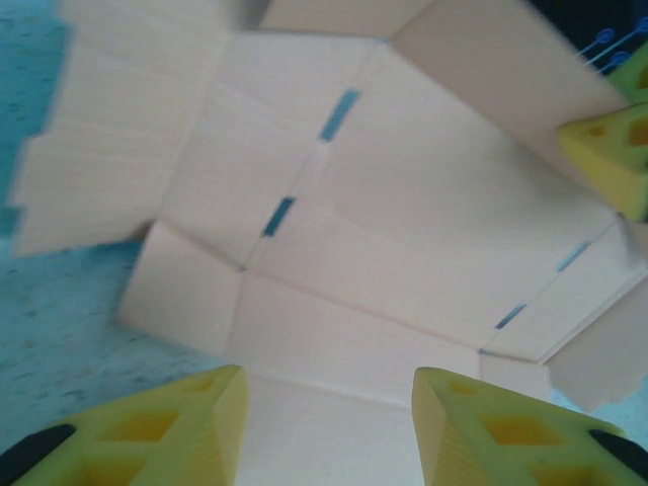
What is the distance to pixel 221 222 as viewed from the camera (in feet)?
0.496

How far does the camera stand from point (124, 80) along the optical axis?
101 millimetres

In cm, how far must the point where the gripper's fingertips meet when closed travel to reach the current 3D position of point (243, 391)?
2.0

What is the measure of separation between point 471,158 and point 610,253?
0.109 meters

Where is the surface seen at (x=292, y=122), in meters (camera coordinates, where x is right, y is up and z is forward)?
(-0.011, 0.041, 0.135)

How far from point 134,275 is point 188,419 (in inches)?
3.12

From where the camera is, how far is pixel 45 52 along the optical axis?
157 mm

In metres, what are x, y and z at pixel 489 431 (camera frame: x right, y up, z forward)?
(0.029, -0.034, 0.070)

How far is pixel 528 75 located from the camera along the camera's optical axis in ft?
0.402

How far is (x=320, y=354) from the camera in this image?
0.174m

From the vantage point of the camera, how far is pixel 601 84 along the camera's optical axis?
0.393 ft

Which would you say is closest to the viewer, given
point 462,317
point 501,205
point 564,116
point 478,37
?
point 478,37

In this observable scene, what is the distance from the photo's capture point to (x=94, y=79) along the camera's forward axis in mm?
96

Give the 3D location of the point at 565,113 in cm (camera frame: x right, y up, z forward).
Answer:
(8.3, 4.4, 13.4)

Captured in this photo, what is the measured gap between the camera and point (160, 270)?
0.139m

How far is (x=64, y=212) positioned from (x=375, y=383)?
0.144 metres

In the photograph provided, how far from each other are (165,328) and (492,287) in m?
0.158

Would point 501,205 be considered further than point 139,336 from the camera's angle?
Yes

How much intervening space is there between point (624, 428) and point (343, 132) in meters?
0.337

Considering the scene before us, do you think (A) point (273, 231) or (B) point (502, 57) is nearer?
(B) point (502, 57)

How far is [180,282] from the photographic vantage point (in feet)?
0.472

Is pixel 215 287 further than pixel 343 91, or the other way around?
pixel 215 287

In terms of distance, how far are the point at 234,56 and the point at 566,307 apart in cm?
22.1

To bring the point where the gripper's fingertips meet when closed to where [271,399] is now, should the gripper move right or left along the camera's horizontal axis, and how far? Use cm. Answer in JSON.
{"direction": "left", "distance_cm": 2.2}

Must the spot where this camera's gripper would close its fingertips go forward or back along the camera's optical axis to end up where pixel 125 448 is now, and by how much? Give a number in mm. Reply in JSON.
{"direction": "back", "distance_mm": 35}

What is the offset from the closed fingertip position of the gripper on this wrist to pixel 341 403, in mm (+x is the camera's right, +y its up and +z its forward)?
(6, -35, 77)

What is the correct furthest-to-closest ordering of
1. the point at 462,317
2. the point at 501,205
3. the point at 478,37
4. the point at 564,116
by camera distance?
the point at 462,317 > the point at 501,205 > the point at 564,116 > the point at 478,37
